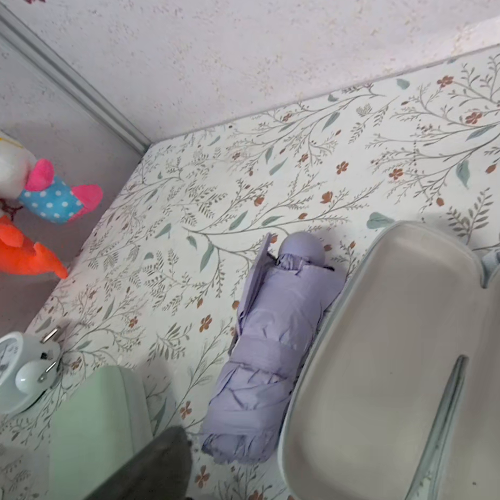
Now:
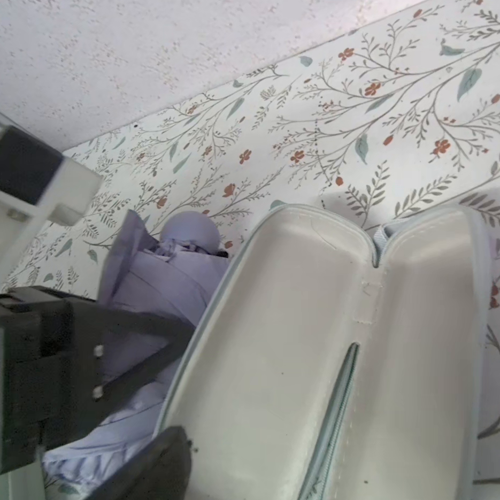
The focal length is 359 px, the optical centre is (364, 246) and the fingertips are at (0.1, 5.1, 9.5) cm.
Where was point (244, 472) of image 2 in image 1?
[355, 457]
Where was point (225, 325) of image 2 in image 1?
[343, 330]
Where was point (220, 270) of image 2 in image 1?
[337, 282]
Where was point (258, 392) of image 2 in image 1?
[370, 389]
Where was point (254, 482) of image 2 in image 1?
[363, 467]
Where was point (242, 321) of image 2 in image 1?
[359, 324]
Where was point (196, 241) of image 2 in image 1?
[311, 256]
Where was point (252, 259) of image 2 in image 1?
[369, 272]
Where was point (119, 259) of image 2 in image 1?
[257, 272]
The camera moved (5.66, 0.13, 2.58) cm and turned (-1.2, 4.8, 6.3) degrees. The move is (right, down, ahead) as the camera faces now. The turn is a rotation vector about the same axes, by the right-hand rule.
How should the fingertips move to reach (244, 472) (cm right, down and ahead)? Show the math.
Same point in image 1: (355, 457)
Lens distortion: small
Corrected for the turn = (355, 457) rotated by (1.2, -4.8, -6.3) degrees = (348, 449)
Shift in x = 348 - 244 = 104 px
Pixels from centre = 348 - 364 = -16 px
Depth = (focal length · move right - pixels from centre · move ahead) / shift = (359 · 5.66 - (-16) · 2.58) / 104 = (2031.94 - (-41.28)) / 104 = 2073.22 / 104 = 19.9 cm
Right of the camera ≈ -6.7 cm
Down from the camera ≈ 11.7 cm
From the fingertips = (right, down, depth) - fingertips = (-6.7, 11.7, 19.9) - (0.1, 5.1, 9.5) = (-6.8, 6.6, 10.4) cm
If I closed now, would that point be between the fingertips? no
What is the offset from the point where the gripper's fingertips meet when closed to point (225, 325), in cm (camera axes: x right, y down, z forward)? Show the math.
Same point in image 1: (343, 330)
Lens distortion: small
Corrected for the turn = (343, 330) rotated by (1.2, -4.8, -6.3) degrees = (322, 326)
Shift in x = 322 - 225 = 97 px
Pixels from centre = 322 - 364 = -42 px
Depth = (focal length · move right - pixels from centre · move ahead) / shift = (359 · 5.66 - (-42) · 2.58) / 97 = (2031.94 - (-108.36)) / 97 = 2140.3 / 97 = 22.1 cm
Right of the camera ≈ -8.6 cm
Down from the camera ≈ 4.6 cm
From the fingertips = (right, down, depth) - fingertips = (-8.6, 4.6, 22.1) - (0.1, 5.1, 9.5) = (-8.7, -0.5, 12.6) cm
If I closed now, would that point be between the fingertips? no
